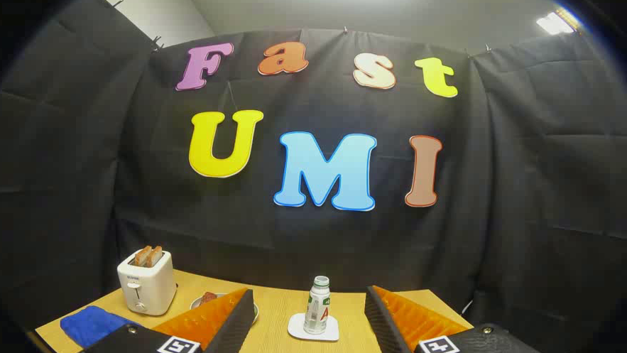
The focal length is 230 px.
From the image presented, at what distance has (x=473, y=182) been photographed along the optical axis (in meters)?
0.577

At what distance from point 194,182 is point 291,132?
1.015 feet

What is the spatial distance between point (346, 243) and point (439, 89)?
23.24 inches

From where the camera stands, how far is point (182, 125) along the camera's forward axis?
2.003 feet

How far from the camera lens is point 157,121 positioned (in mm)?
617

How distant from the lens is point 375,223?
0.570 m

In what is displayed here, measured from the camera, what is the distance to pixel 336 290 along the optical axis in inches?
21.55

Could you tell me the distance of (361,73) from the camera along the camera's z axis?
60.3 cm

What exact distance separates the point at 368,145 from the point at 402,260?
1.191 ft

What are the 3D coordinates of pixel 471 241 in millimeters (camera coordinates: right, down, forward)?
(482, 212, 560)

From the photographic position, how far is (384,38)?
2.020 feet

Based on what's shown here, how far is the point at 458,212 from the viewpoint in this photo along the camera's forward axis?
570 millimetres

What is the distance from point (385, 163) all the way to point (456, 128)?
0.276m

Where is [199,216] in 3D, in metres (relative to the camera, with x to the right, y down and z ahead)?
(-0.315, 0.121, 0.581)

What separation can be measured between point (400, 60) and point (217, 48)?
1.933 ft

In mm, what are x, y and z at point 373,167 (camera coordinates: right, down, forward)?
(154, -29, 583)

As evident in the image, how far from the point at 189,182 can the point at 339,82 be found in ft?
1.732

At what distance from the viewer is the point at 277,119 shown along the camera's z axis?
1.983ft
